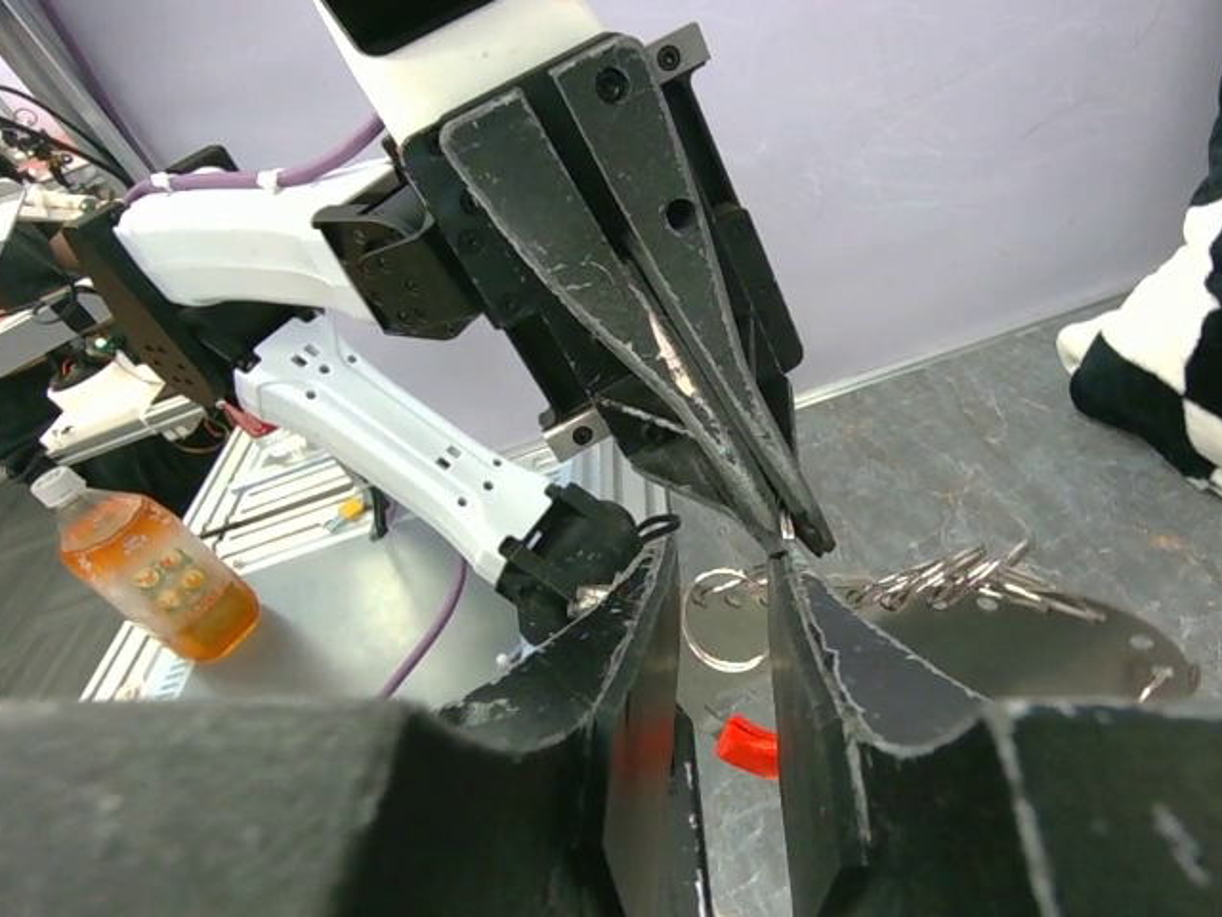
Measure the orange bottle seen at (155, 574) for me, longest side. Report lengths in mm. Roughly is fine. Tell me briefly.
Estimated 181 mm.

What distance separates the orange bottle seen at (155, 574) from the camera? Report lengths in mm. Roughly is fine. Tell me briefly.
Depth: 679 mm.

